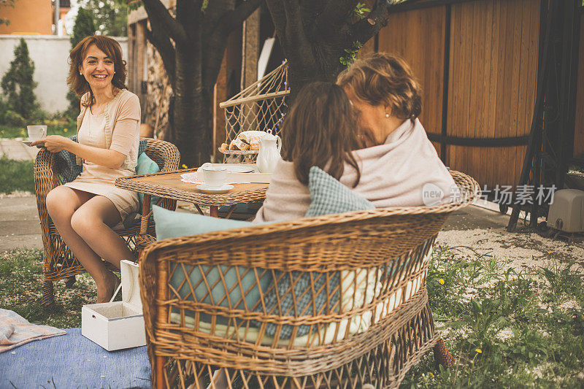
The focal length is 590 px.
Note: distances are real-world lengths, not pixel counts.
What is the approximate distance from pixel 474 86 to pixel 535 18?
0.89 metres

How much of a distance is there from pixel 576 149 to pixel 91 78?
12.5 ft

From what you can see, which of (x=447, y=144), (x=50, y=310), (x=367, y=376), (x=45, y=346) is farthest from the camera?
(x=447, y=144)

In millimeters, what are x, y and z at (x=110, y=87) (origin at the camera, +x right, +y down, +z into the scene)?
(-938, -551, 3066)

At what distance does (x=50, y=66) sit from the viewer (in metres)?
13.9

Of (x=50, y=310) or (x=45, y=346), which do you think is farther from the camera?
(x=50, y=310)

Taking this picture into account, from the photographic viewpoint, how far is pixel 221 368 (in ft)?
5.22

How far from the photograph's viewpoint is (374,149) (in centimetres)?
177

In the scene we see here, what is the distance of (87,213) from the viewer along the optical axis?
2.74 metres

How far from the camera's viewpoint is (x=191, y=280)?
5.00 feet

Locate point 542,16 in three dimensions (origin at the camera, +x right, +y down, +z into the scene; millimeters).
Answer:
(2232, -1590, 5293)

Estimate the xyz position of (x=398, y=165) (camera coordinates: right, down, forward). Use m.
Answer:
(0.32, -0.09, 1.76)

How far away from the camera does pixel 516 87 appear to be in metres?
5.70

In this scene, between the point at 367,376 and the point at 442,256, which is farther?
the point at 442,256

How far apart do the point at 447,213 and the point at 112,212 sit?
1735 millimetres

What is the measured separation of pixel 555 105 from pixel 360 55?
7.07 ft

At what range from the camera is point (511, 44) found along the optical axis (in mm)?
5742

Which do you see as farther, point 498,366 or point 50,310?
point 50,310

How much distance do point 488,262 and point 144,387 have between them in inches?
92.2

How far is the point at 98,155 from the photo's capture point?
291 centimetres

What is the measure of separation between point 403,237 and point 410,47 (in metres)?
5.54

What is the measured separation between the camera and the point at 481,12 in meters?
5.99

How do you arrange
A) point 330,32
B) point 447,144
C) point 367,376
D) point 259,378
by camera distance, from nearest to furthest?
point 259,378 < point 367,376 < point 330,32 < point 447,144
